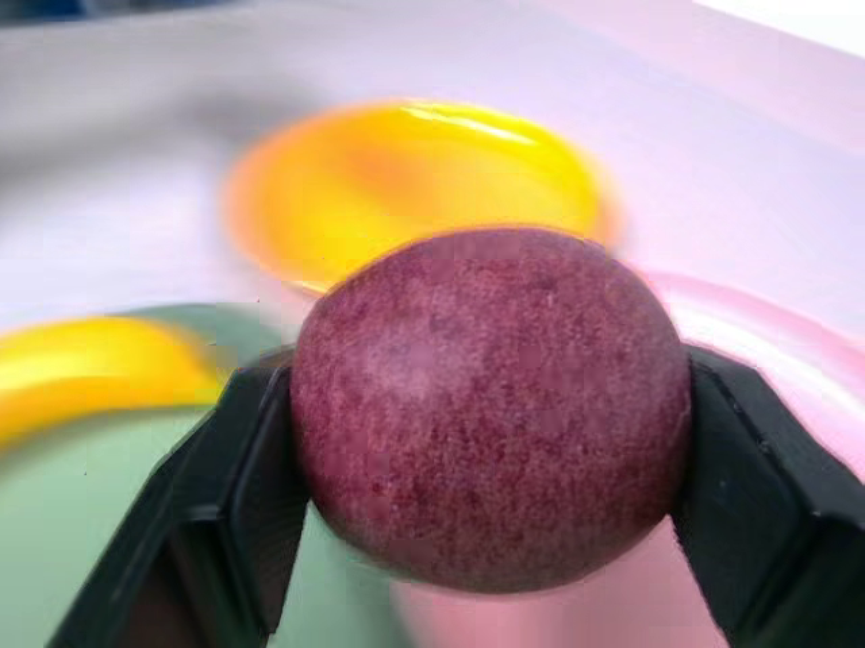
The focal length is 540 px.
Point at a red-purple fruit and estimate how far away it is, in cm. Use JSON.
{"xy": [491, 384], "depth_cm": 6.6}
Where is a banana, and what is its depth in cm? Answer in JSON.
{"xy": [70, 370], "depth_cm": 18.2}
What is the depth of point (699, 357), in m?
0.078
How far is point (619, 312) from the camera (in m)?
0.072
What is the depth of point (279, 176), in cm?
30.6
